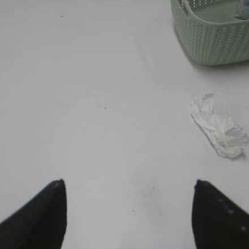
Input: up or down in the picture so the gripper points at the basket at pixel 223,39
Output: up
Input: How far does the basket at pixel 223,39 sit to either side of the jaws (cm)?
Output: right by 12.2
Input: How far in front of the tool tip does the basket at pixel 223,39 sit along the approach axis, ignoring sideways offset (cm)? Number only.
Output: 26.7
